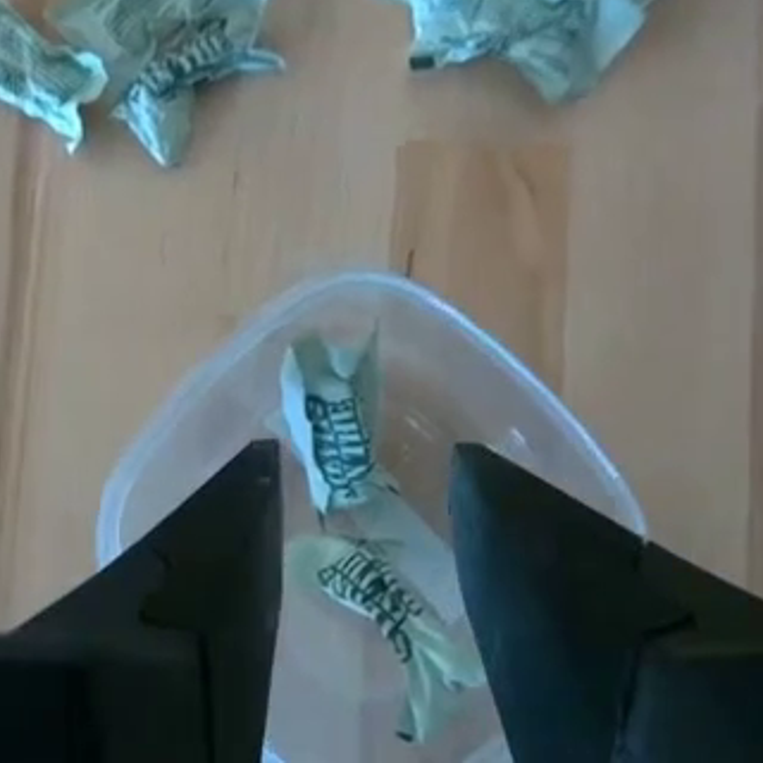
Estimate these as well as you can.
Query: In the photo, compared with the green-and-white Stevia packet at x=489, y=10, is the small pale packet at x=335, y=563 down or up?
Result: down
Query: Find the small pale packet at x=335, y=563 in the image. Is the green-and-white Stevia packet at x=489, y=10 to the right or left of it?
Result: right
Query: Would the gripper fingertips overshoot the small pale packet at x=335, y=563 given a forward move of 140 mm? Reply YES or NO.
Result: YES
Query: Would a 50 mm advance along the gripper axis move the fingertips beyond the level of the green-and-white Stevia packet at x=489, y=10? Reply YES or NO.
Result: NO
